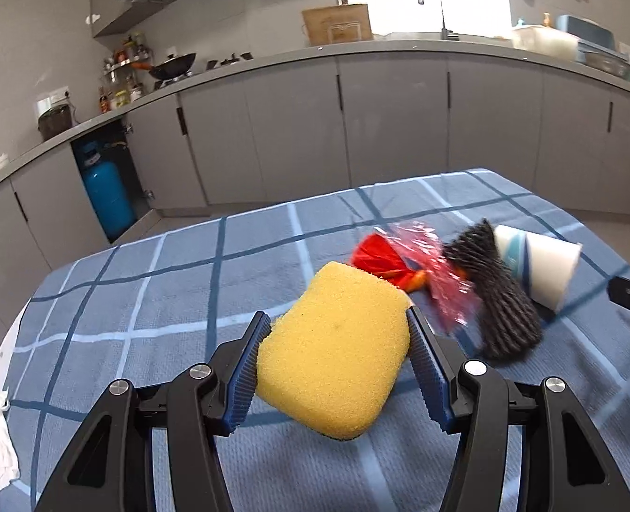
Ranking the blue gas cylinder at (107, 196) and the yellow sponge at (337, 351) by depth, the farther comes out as the blue gas cylinder.
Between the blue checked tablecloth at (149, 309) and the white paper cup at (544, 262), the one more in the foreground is the white paper cup.
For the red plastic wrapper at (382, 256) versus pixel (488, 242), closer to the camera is pixel (488, 242).
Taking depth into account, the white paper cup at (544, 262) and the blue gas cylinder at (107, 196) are 1.860 m apart.
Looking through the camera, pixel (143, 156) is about 1.422 m away.
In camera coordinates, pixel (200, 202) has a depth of 1.528 m.
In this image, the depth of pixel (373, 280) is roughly 0.125 m.
